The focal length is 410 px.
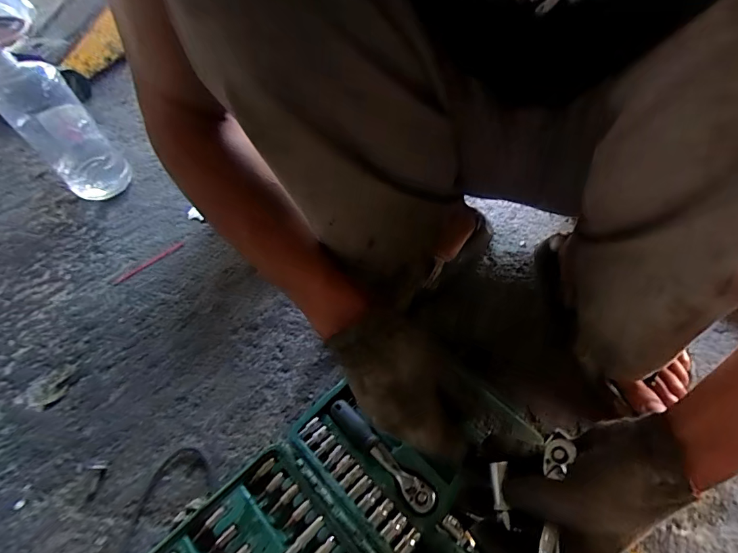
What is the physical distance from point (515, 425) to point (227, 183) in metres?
0.36

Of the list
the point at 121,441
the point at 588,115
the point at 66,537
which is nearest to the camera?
the point at 588,115

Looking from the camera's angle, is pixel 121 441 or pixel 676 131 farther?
pixel 121 441

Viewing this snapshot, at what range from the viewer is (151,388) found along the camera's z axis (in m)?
0.58

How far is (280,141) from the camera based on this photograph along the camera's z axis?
0.827ft

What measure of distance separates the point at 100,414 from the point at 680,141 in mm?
678

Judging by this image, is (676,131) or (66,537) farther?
(66,537)

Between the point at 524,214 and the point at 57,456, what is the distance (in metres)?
0.73

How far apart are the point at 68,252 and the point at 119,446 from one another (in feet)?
1.40

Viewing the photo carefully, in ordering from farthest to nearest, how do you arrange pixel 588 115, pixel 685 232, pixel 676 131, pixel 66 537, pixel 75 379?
pixel 75 379 → pixel 66 537 → pixel 588 115 → pixel 685 232 → pixel 676 131

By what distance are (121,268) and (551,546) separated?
2.423ft

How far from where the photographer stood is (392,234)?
37.0cm

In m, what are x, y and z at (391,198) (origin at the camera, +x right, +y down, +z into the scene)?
(0.021, -0.066, 0.349)

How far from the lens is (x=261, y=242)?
351 mm

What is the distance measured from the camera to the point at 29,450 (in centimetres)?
56.3

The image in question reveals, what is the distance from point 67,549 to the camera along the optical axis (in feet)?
1.53

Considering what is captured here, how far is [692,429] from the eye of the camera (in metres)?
0.25

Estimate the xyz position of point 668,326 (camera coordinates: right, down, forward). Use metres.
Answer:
(0.211, 0.035, 0.265)

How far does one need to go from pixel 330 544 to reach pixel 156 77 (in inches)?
16.55

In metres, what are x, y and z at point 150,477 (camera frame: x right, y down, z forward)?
(-0.254, 0.237, 0.496)

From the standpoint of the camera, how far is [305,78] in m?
0.23

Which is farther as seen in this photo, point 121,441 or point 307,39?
point 121,441

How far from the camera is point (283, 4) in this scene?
7.88 inches
